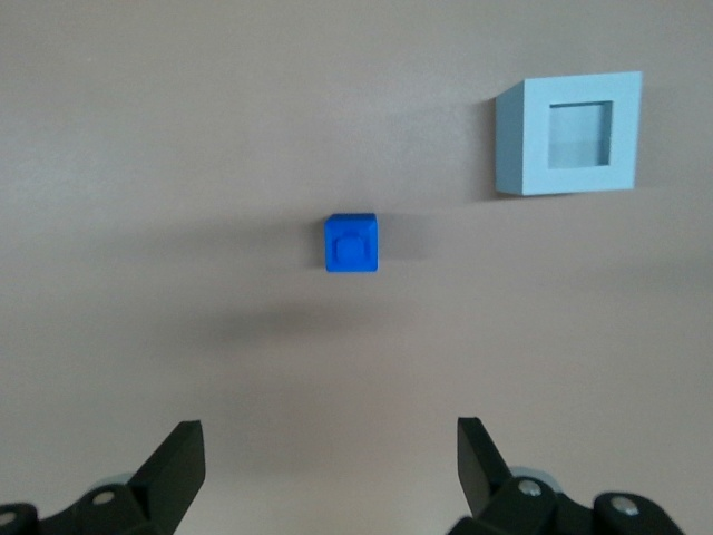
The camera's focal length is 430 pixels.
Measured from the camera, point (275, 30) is 16 in away.
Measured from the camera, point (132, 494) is 4 in away.
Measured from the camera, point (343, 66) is 16 in away.
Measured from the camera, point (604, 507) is 3 in away.
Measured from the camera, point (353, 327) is 18 in away.
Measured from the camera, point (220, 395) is 19 in away.
